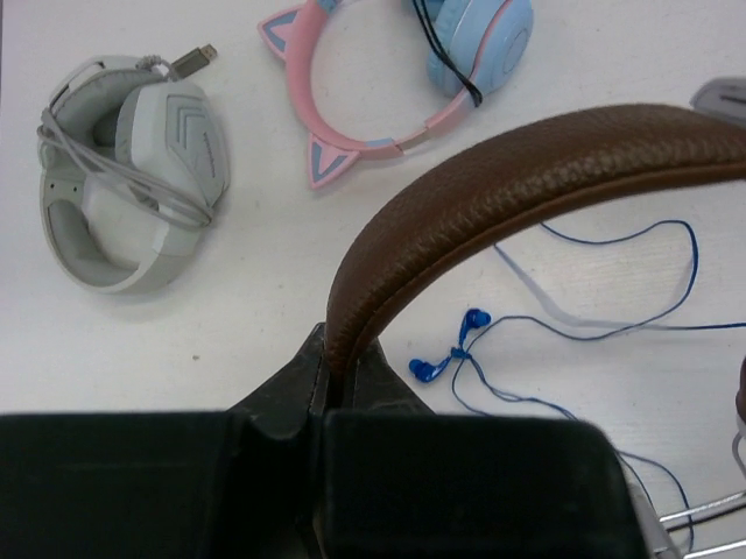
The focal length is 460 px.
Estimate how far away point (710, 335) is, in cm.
32.4
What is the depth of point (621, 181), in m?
0.078
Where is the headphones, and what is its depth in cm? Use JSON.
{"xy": [135, 128], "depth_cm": 35.5}
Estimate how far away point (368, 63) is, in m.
0.416
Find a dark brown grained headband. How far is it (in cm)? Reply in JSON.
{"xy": [550, 168], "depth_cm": 7.9}
